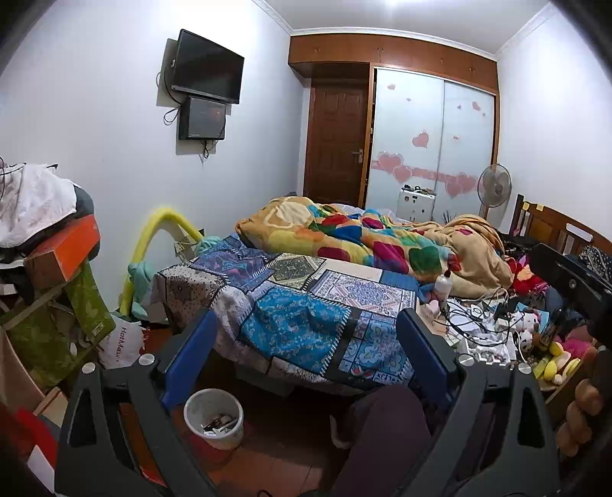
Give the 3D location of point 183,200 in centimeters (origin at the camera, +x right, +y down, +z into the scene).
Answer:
(-83.1, -31.4, 141.1)

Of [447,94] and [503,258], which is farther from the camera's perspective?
[447,94]

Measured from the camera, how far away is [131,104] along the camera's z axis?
794 mm

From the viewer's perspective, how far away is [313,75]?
2604 millimetres

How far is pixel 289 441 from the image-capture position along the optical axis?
0.608 meters

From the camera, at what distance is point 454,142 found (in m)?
2.010

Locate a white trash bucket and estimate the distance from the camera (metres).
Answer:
(214, 419), 0.623 metres

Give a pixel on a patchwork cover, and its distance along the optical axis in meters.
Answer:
[306, 306], 0.636 meters

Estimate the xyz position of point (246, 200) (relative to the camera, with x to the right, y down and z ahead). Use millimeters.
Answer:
(-589, -455, 2199)

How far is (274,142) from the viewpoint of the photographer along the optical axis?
246.8 cm

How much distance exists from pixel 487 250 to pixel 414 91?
2.071 meters

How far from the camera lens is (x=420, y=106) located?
1997mm

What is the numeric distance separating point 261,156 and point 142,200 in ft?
4.737

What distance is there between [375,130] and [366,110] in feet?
2.295

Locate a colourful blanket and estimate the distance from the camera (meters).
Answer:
[367, 237], 0.997 meters

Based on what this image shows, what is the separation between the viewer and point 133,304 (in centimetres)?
98.3

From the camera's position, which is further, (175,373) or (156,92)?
(156,92)

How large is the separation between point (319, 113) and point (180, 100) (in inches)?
89.68

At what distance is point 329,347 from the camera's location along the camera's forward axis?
573 millimetres
